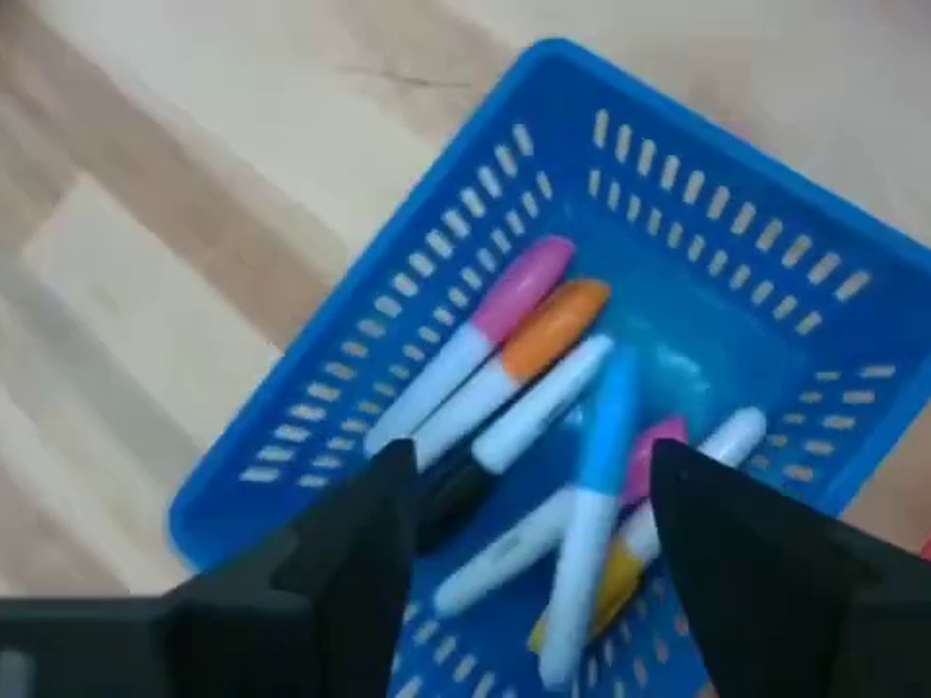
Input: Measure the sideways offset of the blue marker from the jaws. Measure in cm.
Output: 2.8 cm to the right
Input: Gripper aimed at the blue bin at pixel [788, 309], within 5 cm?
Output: No
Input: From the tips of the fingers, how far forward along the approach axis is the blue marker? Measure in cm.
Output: 6.0 cm
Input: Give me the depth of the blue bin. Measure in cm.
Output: 16.4 cm
